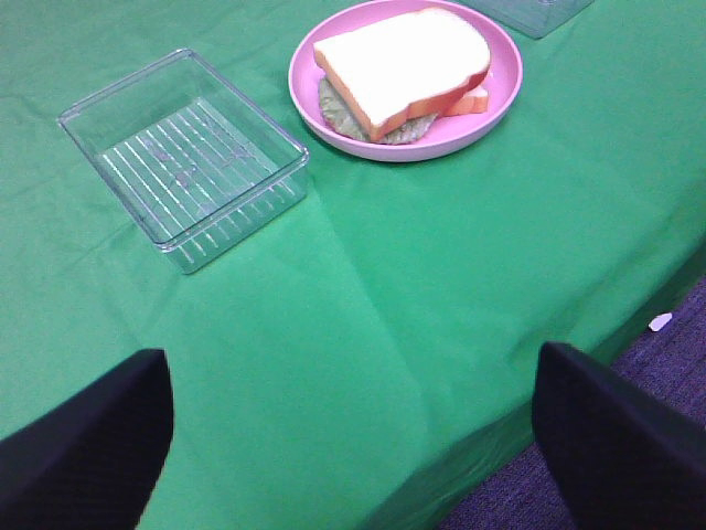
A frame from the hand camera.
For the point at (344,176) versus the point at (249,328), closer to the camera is the point at (249,328).
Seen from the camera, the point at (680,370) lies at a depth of 115.5 cm.
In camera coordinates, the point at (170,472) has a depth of 33.6 cm.
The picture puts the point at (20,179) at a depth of 49.0 cm.
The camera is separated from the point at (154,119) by 51.9 cm.
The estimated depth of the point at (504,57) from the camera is 50.2 cm.
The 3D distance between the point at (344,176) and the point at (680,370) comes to 103.5 cm.
